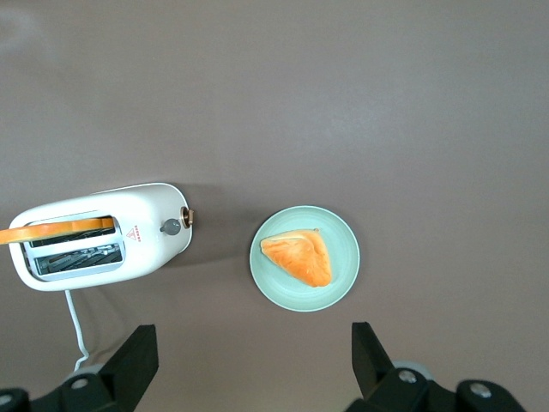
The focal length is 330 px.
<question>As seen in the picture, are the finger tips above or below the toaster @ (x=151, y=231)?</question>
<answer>The finger tips appear below the toaster @ (x=151, y=231) in the picture.</answer>
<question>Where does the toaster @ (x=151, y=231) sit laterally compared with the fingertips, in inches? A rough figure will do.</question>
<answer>7 in left, more or less.</answer>
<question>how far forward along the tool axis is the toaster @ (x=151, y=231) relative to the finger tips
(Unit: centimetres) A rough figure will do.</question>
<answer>Approximately 31 cm.</answer>
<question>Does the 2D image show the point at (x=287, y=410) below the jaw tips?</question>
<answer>Yes.</answer>
